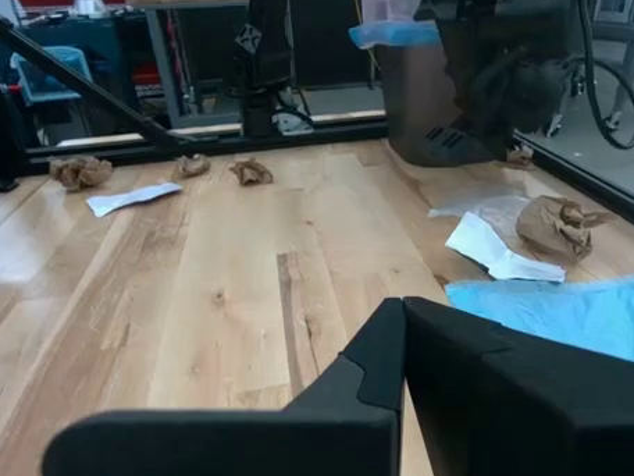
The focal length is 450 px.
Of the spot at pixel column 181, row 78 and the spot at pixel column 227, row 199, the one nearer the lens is the spot at pixel column 227, row 199.
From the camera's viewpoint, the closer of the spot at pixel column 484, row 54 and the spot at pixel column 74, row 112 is the spot at pixel column 484, row 54.
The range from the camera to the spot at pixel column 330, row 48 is 14.2 ft.
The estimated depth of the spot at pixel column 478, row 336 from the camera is 0.2 ft.
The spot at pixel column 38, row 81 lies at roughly 7.9 ft from the camera.
